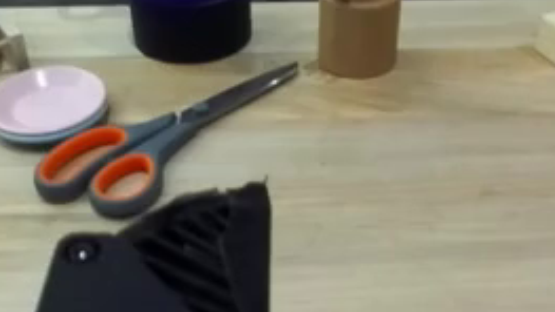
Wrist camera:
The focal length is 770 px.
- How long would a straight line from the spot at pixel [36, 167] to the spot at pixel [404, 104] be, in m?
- I'd say 0.248 m.
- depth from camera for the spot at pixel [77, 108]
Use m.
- Looks like 0.513 m.
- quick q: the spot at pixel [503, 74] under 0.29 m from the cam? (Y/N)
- N.
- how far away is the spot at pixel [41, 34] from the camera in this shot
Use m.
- 0.621 m, roughly.
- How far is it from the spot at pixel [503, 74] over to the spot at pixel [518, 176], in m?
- Around 0.119 m, point to point.
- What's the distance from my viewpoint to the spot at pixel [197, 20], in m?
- 0.561 m from the camera.
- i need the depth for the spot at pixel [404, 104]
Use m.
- 0.535 m.
